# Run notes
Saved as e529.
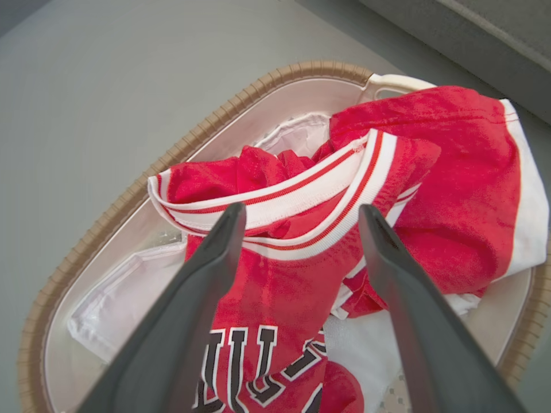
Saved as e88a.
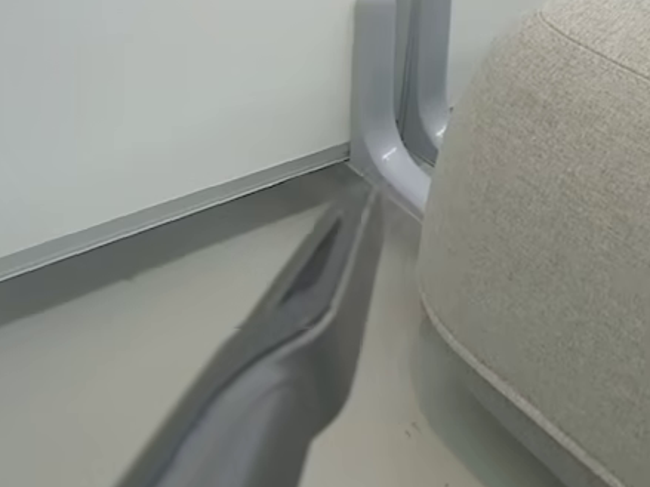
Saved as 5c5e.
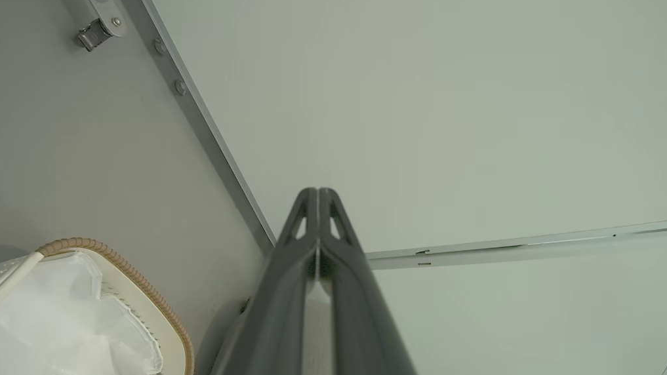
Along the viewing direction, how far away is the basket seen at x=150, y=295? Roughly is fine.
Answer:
393 millimetres.
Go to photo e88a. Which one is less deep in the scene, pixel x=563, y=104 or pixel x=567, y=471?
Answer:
Pixel x=563, y=104.
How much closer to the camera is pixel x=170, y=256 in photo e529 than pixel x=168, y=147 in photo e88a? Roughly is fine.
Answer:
404 millimetres.
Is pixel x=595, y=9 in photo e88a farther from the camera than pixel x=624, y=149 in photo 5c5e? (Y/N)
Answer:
N.
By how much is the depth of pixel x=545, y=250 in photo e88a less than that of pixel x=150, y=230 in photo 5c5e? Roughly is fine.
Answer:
238 millimetres.
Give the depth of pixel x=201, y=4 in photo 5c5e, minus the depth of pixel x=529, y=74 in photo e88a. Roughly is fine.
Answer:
254 millimetres.
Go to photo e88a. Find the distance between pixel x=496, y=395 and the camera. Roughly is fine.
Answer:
461 millimetres.
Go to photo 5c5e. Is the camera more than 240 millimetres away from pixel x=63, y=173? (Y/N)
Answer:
Y.
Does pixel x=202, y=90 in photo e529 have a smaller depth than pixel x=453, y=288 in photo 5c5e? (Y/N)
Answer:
Y.
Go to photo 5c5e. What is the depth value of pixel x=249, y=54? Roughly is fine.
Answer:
679 millimetres.
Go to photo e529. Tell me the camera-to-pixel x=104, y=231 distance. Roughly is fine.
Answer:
199 millimetres.
